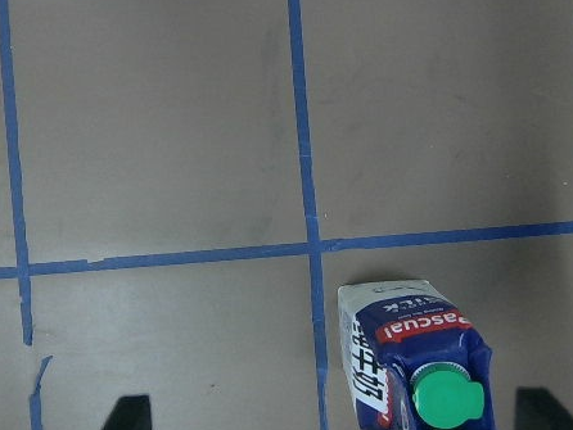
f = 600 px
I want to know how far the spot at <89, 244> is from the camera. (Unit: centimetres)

50.1 cm.

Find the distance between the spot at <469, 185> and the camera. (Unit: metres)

0.492 m.

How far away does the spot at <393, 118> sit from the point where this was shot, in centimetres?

48.9 cm.

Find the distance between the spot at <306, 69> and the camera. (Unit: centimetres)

48.7 cm.

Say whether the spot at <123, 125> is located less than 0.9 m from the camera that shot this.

Yes.

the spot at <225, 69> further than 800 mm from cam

No.

